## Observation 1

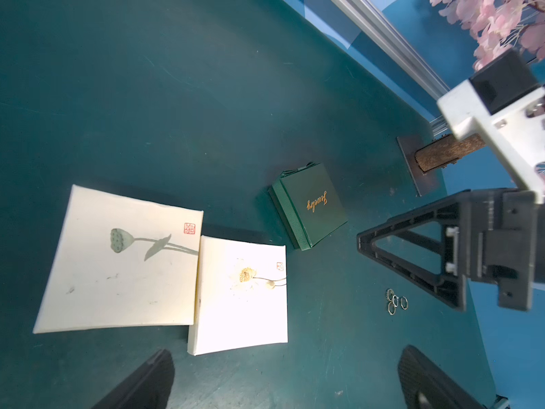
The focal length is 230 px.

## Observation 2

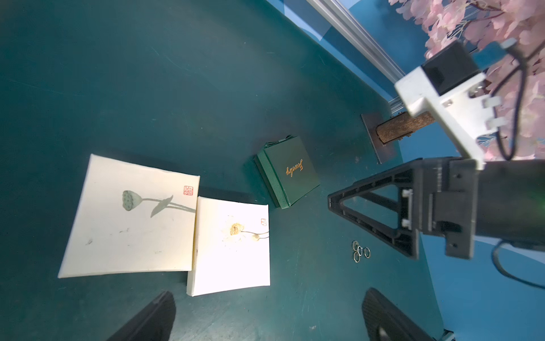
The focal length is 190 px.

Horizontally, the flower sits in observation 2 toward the left.
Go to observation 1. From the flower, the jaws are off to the right as seen in the photo.
